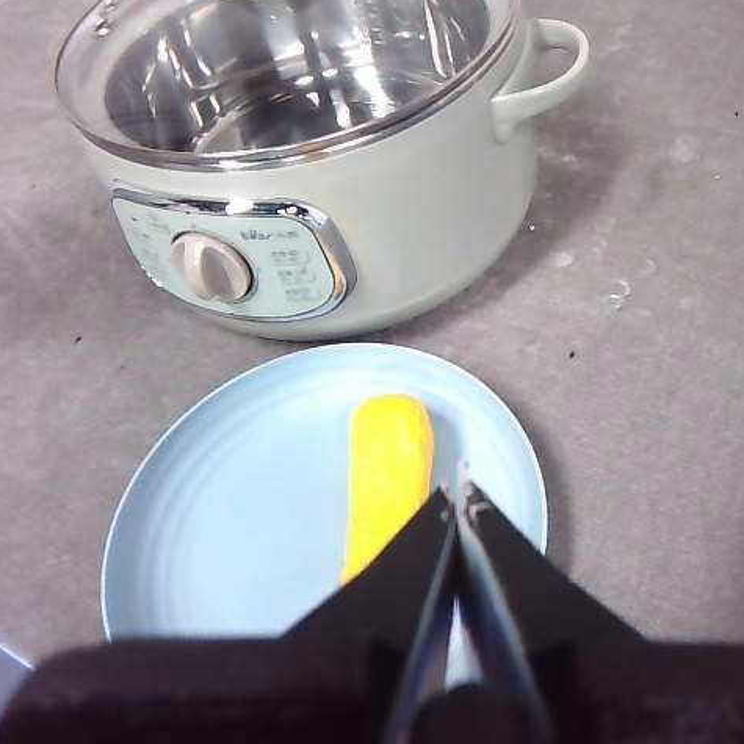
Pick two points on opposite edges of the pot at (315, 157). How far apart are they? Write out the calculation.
True span ≈ 22.3 cm
Opposite edges: (94, 166), (534, 166)
Span in the image = 534 - 94 = 440 px
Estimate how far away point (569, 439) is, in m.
0.355
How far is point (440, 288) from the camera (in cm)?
38.0
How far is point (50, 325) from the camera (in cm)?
44.7
